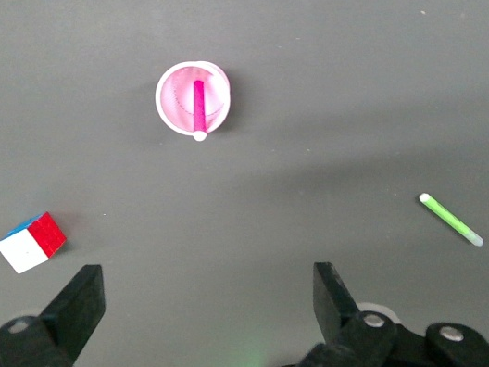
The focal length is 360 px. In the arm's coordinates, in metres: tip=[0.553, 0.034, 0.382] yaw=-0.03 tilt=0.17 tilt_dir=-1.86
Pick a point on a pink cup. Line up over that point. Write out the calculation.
Pink cup: pixel (194, 89)
Spot straight below the gripper: (237, 126)
Gap right in the image ≈ -0.055 m
Gap up in the image ≈ 0.061 m
Image right, in the arm's axes = (cos(yaw), sin(yaw)) = (cos(-0.03), sin(-0.03)) = (1.000, -0.030)
Image up, in the arm's axes = (-sin(yaw), cos(yaw)) = (0.030, 1.000)
Move = gap right * image right + gap up * image up = -0.055 * (1.000, -0.030) + 0.061 * (0.030, 1.000) = (-0.053, 0.063) m
Goal = tip + move = (0.553, 0.034) + (-0.053, 0.063) = (0.500, 0.097) m
Distance to move = sqrt((-0.053)^2 + 0.063^2) = 0.082 m
Lined up already (within 0.02 m)? 0.082 >= 0.02, so no
